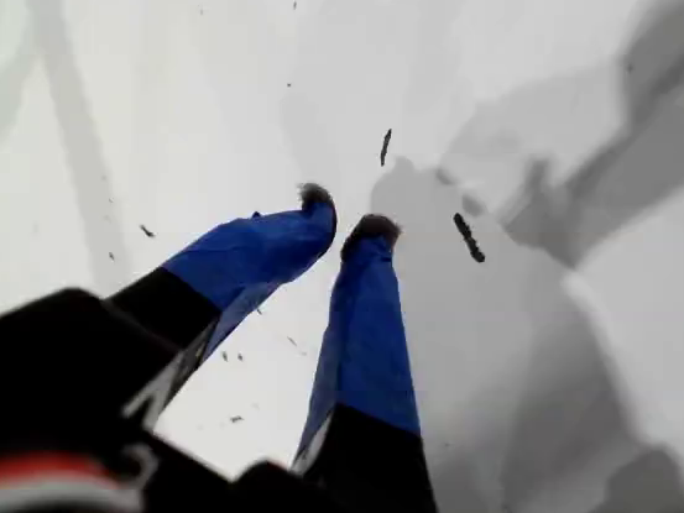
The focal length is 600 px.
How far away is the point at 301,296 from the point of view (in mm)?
222

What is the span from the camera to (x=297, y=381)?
0.743ft

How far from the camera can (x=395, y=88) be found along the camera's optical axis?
19.3 cm

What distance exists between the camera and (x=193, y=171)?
0.839 feet

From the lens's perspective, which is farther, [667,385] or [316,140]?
[316,140]

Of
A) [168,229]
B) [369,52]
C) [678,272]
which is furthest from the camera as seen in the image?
[168,229]

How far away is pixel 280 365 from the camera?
0.23 meters

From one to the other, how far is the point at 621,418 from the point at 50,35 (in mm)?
323

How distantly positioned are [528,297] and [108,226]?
213 millimetres

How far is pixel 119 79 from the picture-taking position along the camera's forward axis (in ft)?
0.93

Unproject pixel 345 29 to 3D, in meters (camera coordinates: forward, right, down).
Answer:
(0.203, 0.001, -0.075)

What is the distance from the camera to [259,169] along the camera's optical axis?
9.15 inches

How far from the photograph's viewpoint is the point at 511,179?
0.550 feet

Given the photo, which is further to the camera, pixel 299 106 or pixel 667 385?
pixel 299 106

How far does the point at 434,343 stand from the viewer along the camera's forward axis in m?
0.19

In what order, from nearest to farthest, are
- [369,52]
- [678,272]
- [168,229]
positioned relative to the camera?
[678,272]
[369,52]
[168,229]

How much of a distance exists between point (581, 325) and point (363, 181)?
0.274ft

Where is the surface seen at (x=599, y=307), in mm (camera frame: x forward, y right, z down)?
(153, 65, 13)

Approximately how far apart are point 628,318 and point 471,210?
52mm

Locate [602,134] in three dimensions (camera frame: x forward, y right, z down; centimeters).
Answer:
(14.8, 6.3, -3.0)

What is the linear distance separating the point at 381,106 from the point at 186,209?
0.346 ft

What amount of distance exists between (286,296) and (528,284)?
0.09 meters
